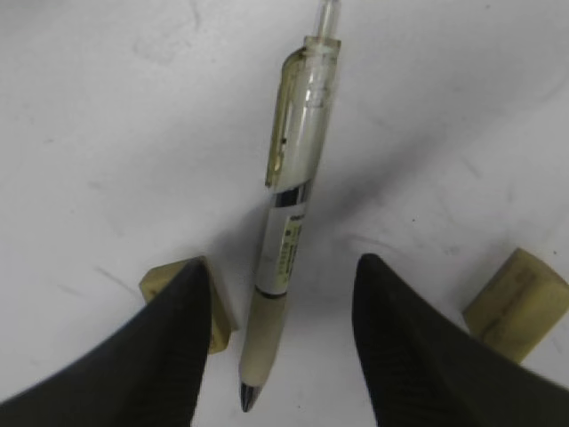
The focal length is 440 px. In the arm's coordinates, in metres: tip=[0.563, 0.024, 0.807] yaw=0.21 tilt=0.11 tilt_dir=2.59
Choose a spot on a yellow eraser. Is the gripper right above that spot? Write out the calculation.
Yellow eraser: at (524, 300)
Spot straight below the gripper: (286, 247)
Gap right in the picture ≈ 0.073 m
Gap up in the picture ≈ -0.009 m
Picture right, in the arm's axes = (cos(yaw), sin(yaw)) = (cos(0.21), sin(0.21)) = (0.978, 0.208)
Picture up, in the arm's axes = (-sin(yaw), cos(yaw)) = (-0.208, 0.978)
Move = gap right × picture right + gap up × picture up = 0.073 × (0.978, 0.208) + (-0.009) × (-0.208, 0.978) = (0.073, 0.006) m
New position = tip + move = (0.563, 0.024) + (0.073, 0.006) = (0.636, 0.030) m
Length of the move = √(0.073² + 0.006²) = 0.073 m
Lined up (within 0.02 m)? 0.073 ≥ 0.02, so no
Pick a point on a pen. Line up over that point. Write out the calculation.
Pen: at (308, 70)
Spot straight below the gripper: (286, 247)
Gap right in the picture ≈ 0.006 m
Gap up in the picture ≈ 0.056 m
Picture right, in the arm's axes = (cos(yaw), sin(yaw)) = (cos(0.21), sin(0.21)) = (0.978, 0.208)
Picture up, in the arm's axes = (-sin(yaw), cos(yaw)) = (-0.208, 0.978)
Move = gap right × picture right + gap up × picture up = 0.006 × (0.978, 0.208) + 0.056 × (-0.208, 0.978) = (-0.006, 0.056) m
New position = tip + move = (0.563, 0.024) + (-0.006, 0.056) = (0.557, 0.080) m
Length of the move = √((-0.006)² + 0.056²) = 0.056 m
Lined up before moving (within 0.02 m)? 0.056 ≥ 0.02, so no
